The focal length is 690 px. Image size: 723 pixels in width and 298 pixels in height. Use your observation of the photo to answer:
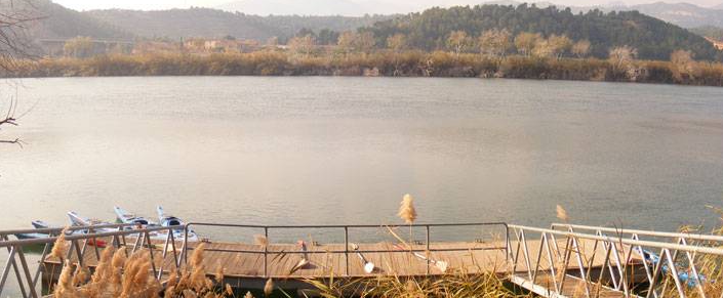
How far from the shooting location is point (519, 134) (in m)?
38.6

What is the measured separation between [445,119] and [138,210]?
2911 cm

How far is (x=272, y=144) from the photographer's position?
32.8m

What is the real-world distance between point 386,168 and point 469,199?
5945 mm

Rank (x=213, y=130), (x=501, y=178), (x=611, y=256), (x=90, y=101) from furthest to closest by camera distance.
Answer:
(x=90, y=101)
(x=213, y=130)
(x=501, y=178)
(x=611, y=256)

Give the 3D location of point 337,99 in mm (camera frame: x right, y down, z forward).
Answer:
(-2027, -4177, 58780)

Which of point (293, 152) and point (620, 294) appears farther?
point (293, 152)

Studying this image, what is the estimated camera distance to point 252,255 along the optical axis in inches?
516

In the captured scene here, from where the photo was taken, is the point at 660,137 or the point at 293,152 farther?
the point at 660,137

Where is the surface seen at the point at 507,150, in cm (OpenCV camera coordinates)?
(678, 6, 3253)

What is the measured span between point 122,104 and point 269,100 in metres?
11.6

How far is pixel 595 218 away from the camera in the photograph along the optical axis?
19.4 meters

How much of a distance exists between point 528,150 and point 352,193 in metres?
13.4

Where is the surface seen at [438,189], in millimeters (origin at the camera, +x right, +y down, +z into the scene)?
(2518, 1353, 22778)

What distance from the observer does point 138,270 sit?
135 inches

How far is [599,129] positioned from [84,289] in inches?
1650

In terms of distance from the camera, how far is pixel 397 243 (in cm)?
1410

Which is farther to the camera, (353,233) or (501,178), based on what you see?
(501,178)

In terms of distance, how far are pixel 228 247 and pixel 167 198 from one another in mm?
8466

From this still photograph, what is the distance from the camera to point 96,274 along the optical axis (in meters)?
3.43

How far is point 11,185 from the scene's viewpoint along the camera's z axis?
2251 cm

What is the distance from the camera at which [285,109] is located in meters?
50.1

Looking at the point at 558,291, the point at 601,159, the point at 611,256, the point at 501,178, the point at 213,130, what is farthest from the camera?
the point at 213,130
